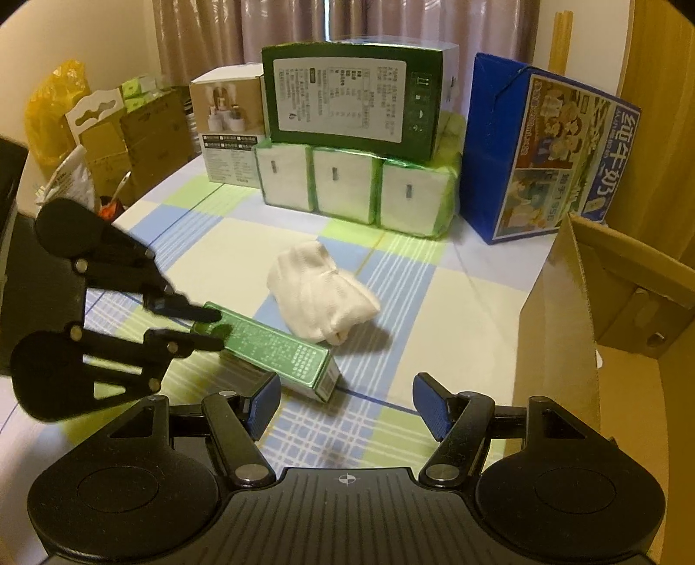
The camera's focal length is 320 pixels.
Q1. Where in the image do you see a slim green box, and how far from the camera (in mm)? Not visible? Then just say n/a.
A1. column 278, row 352, 223 millimetres

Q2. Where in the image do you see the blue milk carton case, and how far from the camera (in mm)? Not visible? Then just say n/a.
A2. column 543, row 152, 291 millimetres

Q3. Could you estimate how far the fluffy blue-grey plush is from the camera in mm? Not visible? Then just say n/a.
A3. n/a

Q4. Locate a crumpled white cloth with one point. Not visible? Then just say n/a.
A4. column 321, row 295

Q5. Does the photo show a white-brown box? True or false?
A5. true

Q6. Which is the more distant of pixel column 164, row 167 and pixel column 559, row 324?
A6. pixel column 164, row 167

